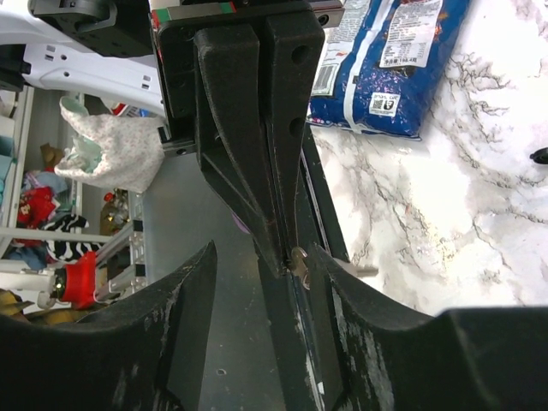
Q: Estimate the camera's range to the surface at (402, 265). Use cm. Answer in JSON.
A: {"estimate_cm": 37.6}
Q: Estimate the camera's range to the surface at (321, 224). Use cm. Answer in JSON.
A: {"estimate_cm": 46.5}
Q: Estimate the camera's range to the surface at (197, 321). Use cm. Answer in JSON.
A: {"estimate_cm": 11.1}
